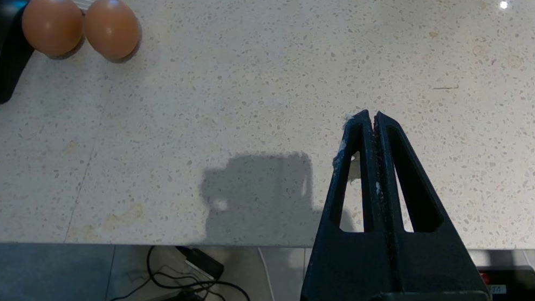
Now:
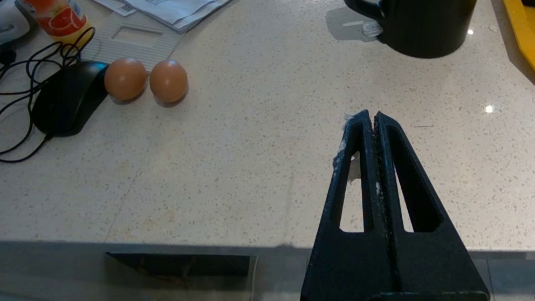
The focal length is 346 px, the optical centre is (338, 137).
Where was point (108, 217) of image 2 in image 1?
[64, 211]
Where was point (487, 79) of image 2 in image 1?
[531, 17]
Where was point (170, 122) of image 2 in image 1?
[123, 84]
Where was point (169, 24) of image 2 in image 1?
out of view
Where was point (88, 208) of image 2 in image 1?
[38, 201]
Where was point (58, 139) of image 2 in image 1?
out of view
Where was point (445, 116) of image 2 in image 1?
[473, 74]
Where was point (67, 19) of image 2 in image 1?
out of view
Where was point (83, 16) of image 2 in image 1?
out of view
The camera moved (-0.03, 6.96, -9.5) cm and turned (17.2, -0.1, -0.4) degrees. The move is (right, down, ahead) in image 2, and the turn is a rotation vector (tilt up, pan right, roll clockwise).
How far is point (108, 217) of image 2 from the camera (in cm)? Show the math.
Same point in image 1: (64, 211)
Lens distortion: small
Without the rotation = (64, 211) rotated by (-17.2, 0.1, 0.4) degrees = (31, 328)
Disparity in y = 328 − 217 = 111 px
Pixels from centre = 328 − 137 = 191 px
Depth = (focal length × move down − pixels from centre × move ahead) ÷ disparity = (346 × 6.96 − 191 × (-9.5)) ÷ 111 = (2408.16 − (-1814.5)) ÷ 111 = 4222.66 ÷ 111 = 38.0 cm
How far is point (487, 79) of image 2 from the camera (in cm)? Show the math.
Same point in image 1: (531, 17)
Lens distortion: small
Without the rotation = (531, 17) rotated by (-17.2, 0.1, 0.4) degrees = (522, 127)
Disparity in y = 127 − 79 = 48 px
Pixels from centre = 127 − 137 = -10 px
Depth = (focal length × move down − pixels from centre × move ahead) ÷ disparity = (346 × 6.96 − (-10) × (-9.5)) ÷ 48 = (2408.16 − 95) ÷ 48 = 2313.16 ÷ 48 = 48.2 cm
